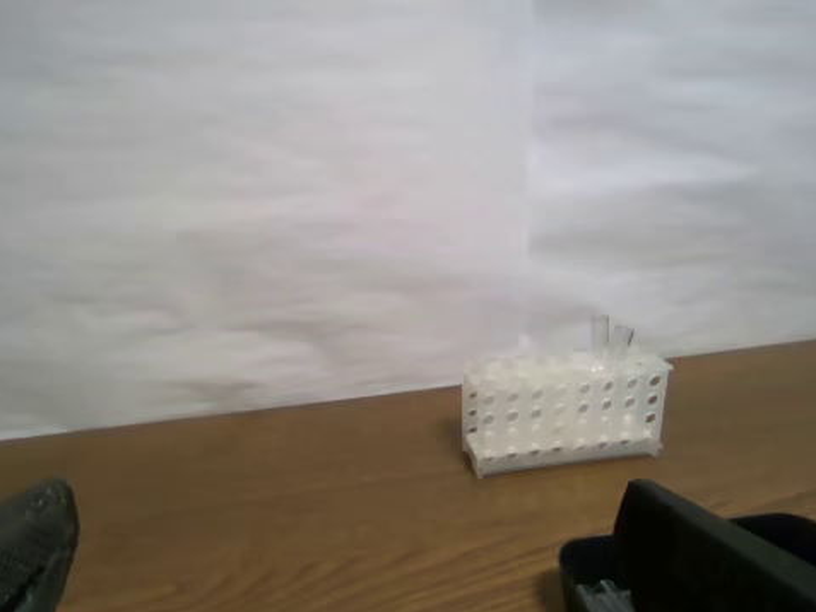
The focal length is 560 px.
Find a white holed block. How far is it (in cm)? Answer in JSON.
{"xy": [561, 409], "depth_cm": 50.8}
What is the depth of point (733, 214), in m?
0.66
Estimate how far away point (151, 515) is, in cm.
49.9
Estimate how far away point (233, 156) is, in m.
0.57
